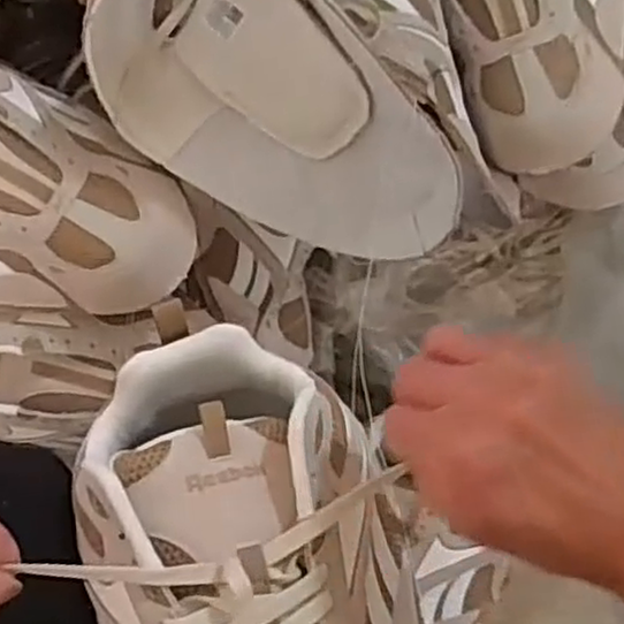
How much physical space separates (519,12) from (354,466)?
36.2cm

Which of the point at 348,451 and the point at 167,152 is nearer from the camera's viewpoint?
the point at 348,451

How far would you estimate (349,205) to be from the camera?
1.701 ft

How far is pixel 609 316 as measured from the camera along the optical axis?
626 mm

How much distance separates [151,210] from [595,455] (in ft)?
1.057

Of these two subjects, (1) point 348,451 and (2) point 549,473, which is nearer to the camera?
(2) point 549,473

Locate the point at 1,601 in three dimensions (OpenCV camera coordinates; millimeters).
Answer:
(-118, 109, 298)

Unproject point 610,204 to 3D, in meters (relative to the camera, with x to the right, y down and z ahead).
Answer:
(0.221, -0.083, 0.635)

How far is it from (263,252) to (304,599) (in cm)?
28.9

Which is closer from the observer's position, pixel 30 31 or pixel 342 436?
pixel 342 436

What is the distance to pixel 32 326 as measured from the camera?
1.796 feet

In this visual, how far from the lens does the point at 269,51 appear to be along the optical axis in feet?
1.658

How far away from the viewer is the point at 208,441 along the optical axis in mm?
360

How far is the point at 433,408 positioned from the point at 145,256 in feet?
0.862

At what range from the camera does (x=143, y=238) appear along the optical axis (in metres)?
0.509

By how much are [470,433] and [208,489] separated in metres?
0.122

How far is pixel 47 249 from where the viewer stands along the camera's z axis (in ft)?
1.682

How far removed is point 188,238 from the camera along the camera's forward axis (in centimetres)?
52.2

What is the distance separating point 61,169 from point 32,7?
0.292 meters

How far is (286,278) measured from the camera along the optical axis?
2.019 feet

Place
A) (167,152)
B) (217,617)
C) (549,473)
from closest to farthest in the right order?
(549,473)
(217,617)
(167,152)

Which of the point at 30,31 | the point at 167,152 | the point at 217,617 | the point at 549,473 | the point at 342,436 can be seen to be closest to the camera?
the point at 549,473

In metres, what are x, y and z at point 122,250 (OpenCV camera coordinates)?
(-0.124, -0.040, 0.508)
